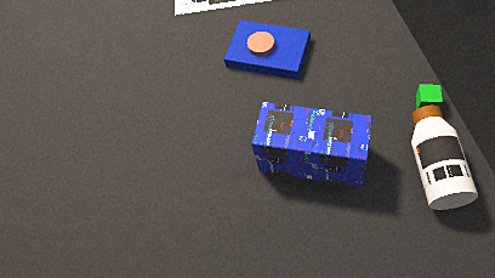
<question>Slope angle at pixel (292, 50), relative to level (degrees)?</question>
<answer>0°</answer>
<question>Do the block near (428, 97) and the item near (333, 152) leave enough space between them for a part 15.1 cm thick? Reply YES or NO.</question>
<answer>NO</answer>
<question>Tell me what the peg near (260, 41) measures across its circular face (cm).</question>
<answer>3.2 cm</answer>
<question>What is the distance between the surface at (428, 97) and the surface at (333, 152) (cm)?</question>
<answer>14.1 cm</answer>
